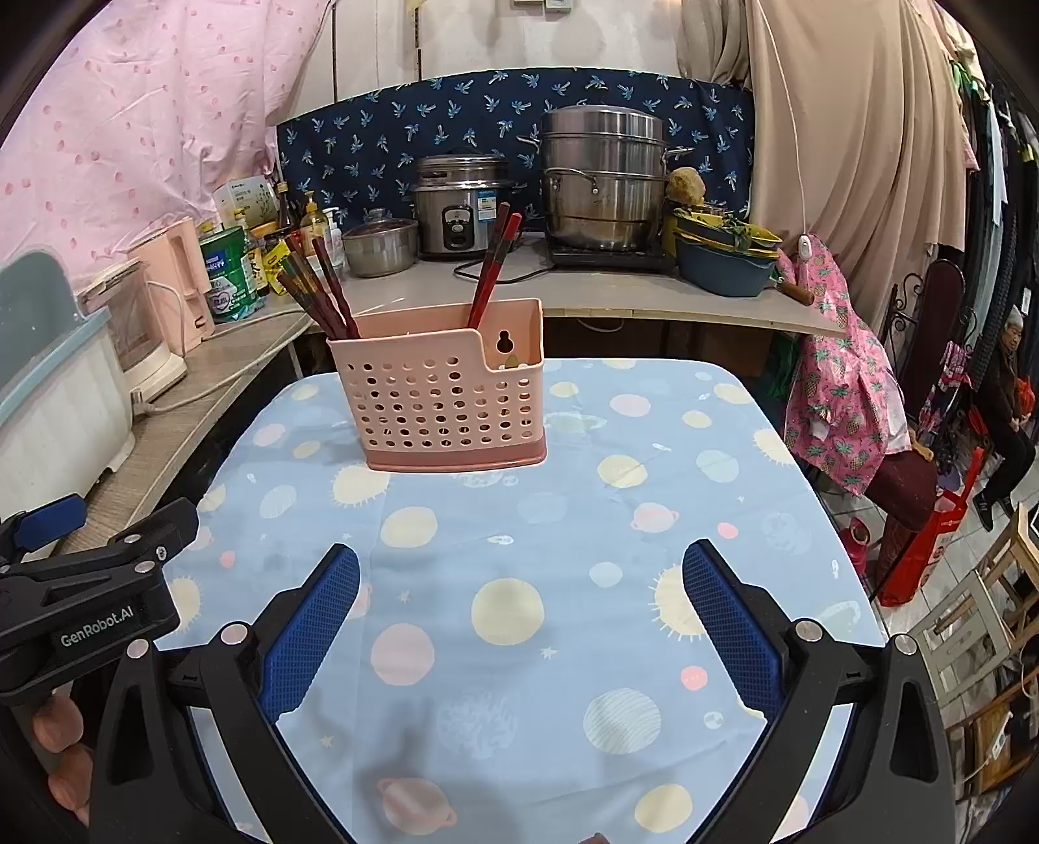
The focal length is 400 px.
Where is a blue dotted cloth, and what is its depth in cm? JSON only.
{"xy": [521, 678], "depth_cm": 23.0}
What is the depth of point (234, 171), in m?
0.73
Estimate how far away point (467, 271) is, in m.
0.81
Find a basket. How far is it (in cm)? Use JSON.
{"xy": [430, 400], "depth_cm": 34.1}
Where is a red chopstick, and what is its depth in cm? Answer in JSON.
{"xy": [510, 232], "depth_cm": 25.8}
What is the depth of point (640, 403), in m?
0.46
